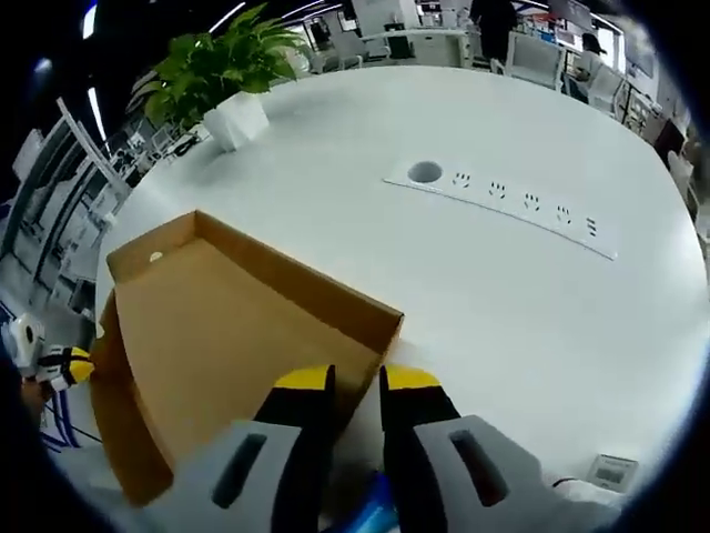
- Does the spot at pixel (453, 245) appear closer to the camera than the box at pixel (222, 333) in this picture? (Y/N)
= N
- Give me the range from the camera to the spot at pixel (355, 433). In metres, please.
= 0.135
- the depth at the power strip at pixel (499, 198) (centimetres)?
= 21.0
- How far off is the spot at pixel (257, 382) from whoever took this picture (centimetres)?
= 14.0
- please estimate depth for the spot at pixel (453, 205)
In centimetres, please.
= 21.9
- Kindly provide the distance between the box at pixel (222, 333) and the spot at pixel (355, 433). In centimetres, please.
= 13.4
